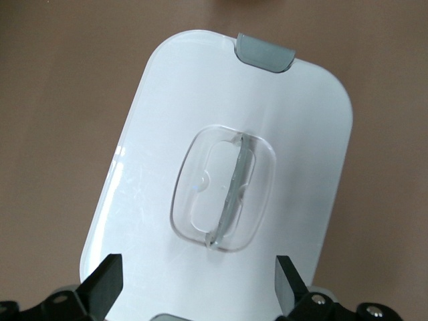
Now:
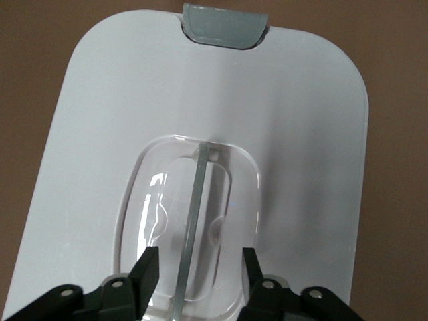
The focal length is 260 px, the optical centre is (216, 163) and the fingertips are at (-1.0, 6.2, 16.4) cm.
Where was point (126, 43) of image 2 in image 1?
[193, 55]
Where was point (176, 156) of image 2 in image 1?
[220, 140]
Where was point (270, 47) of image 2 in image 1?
[293, 73]
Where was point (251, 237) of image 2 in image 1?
[264, 199]
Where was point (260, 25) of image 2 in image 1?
[289, 57]
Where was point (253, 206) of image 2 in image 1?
[268, 180]
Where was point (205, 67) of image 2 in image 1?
[247, 81]
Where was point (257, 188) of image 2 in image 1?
[272, 168]
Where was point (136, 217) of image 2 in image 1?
[187, 178]
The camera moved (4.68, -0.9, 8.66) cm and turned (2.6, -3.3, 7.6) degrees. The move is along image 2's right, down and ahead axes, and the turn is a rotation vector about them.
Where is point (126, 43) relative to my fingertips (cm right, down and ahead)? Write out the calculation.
Same point in image 1: (193, 55)
Lens distortion: small
Without the rotation = (193, 55) rotated by (-2.6, 3.3, -7.6) degrees = (195, 72)
Shift in x = 195 − 126 = 69 px
Pixels from centre = 195 − 216 = -21 px
Depth = (focal length × move right − pixels from centre × move ahead) / shift = (260 × 4.68 − (-21) × 8.66) / 69 = (1216.8 − (-181.86)) / 69 = 1398.66 / 69 = 20.3 cm
Right of the camera = (x − centre x) × depth / focal length = (126 − 216) × 20.3 / 260 = -7.0 cm
Down from the camera = (y − centre y) × depth / focal length = (43 − 163) × 20.3 / 260 = -9.4 cm
Offset = (right, down, depth) − fingertips = (-7.0, -9.4, 20.3) − (-1.0, 6.2, 16.4) = (-6.0, -15.6, 3.9) cm
Between the fingers? no
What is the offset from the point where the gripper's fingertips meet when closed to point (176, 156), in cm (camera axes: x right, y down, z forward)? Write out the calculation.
Same point in image 1: (220, 140)
Lens distortion: small
Without the rotation = (220, 140) rotated by (-2.6, 3.3, -7.6) degrees = (233, 150)
Shift in x = 233 − 176 = 57 px
Pixels from centre = 233 − 216 = 17 px
Depth = (focal length × move right − pixels from centre × move ahead) / shift = (260 × 4.68 − 17 × 8.66) / 57 = (1216.8 − 147.22) / 57 = 1069.58 / 57 = 18.8 cm
Right of the camera = (x − centre x) × depth / focal length = (176 − 216) × 18.8 / 260 = -2.9 cm
Down from the camera = (y − centre y) × depth / focal length = (156 − 163) × 18.8 / 260 = -0.5 cm
Offset = (right, down, depth) − fingertips = (-2.9, -0.5, 18.8) − (-1.0, 6.2, 16.4) = (-1.9, -6.7, 2.4) cm
Between the fingers? no
